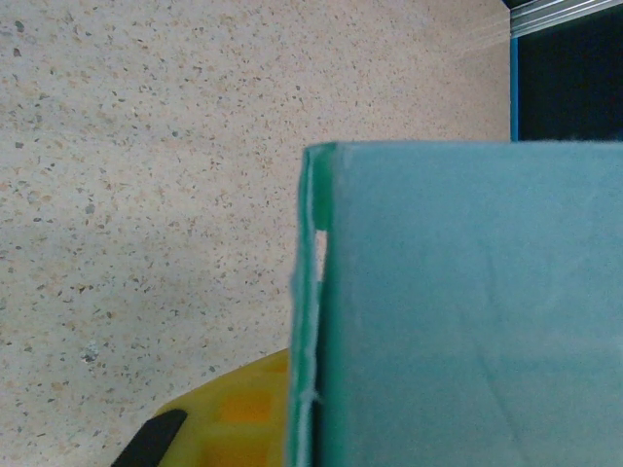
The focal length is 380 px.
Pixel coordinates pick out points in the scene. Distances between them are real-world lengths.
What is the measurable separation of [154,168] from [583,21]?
29.80 inches

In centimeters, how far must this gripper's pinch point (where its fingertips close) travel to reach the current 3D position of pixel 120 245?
14.6

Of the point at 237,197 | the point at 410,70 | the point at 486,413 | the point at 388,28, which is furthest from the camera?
the point at 410,70

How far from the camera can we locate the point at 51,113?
174 millimetres

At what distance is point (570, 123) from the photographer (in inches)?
25.42

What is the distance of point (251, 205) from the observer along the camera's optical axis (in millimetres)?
256

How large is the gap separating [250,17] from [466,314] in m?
0.263

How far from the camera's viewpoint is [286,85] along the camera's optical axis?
277 millimetres

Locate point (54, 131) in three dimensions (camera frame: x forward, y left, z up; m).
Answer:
(0.175, 0.120, 0.047)

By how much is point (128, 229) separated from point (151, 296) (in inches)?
1.53

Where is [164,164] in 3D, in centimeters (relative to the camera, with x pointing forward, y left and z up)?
(21.3, 8.3, 3.8)

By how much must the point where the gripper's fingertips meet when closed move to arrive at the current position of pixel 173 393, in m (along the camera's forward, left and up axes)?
(0.124, 0.081, -0.058)

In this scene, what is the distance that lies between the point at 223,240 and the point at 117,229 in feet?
0.210

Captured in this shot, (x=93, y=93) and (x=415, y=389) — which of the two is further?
(x=93, y=93)

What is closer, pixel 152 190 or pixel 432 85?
pixel 152 190

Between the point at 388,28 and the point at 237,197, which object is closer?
the point at 237,197

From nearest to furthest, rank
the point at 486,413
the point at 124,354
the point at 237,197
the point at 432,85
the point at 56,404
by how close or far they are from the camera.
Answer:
the point at 486,413, the point at 56,404, the point at 124,354, the point at 237,197, the point at 432,85

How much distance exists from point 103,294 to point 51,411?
0.057 metres

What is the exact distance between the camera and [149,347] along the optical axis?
20.7 cm

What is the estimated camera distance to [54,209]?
0.175m

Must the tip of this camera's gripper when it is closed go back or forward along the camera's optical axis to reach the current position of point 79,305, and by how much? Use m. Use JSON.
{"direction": "forward", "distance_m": 0.089}

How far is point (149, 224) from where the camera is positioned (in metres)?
0.207

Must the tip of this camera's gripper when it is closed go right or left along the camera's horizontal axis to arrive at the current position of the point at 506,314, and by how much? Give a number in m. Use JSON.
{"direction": "right", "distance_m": 0.026}

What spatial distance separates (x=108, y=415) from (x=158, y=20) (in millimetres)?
213

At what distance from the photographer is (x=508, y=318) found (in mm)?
53

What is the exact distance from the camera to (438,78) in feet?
1.479

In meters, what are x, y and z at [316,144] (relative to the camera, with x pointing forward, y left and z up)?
(0.301, -0.004, 0.070)
